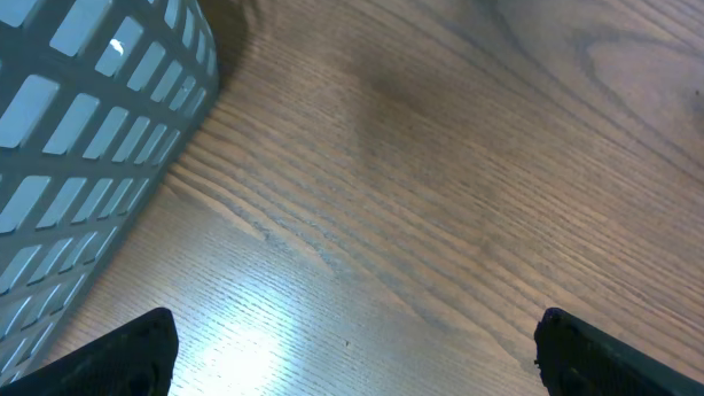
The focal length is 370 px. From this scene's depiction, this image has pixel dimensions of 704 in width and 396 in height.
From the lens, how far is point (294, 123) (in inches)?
11.48

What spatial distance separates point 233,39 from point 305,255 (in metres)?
0.179

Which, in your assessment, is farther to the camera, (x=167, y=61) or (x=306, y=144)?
(x=306, y=144)

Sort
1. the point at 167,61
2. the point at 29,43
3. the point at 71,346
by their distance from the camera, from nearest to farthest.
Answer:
the point at 29,43
the point at 167,61
the point at 71,346

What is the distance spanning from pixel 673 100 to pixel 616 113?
4.8 cm

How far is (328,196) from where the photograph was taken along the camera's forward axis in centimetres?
29.0

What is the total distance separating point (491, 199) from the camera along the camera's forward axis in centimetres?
29.1

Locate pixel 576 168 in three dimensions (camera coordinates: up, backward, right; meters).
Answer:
(0.024, -0.292, 0.178)

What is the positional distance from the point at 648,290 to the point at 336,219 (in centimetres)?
25.3

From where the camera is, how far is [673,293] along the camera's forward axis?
0.952ft

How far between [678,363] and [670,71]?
231 millimetres

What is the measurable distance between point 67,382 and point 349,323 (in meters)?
0.237

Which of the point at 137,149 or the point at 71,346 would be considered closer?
the point at 137,149

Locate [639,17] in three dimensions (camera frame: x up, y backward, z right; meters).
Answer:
(0.145, -0.296, 0.231)

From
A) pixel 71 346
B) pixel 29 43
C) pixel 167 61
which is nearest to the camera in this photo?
pixel 29 43

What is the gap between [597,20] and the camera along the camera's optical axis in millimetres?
296

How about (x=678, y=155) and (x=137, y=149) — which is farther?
(x=678, y=155)

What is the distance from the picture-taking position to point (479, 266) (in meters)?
0.290

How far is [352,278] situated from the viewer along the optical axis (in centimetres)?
28.9

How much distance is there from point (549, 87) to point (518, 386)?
0.775 ft

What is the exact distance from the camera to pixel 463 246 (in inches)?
11.41

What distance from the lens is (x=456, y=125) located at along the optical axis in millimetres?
293

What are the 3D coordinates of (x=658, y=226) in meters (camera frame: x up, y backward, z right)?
(-0.023, -0.291, 0.244)
